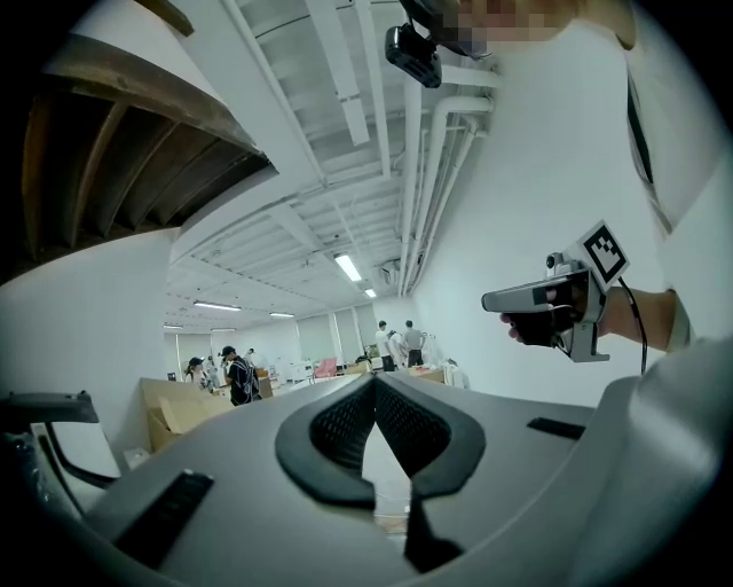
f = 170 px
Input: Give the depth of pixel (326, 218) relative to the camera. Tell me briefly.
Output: 1.91 m, roughly.
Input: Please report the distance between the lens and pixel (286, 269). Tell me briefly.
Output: Roughly 2.96 m from the viewpoint.
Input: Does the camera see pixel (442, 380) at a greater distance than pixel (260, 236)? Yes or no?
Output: Yes.
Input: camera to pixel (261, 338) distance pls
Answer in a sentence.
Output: I'd estimate 4.84 m.
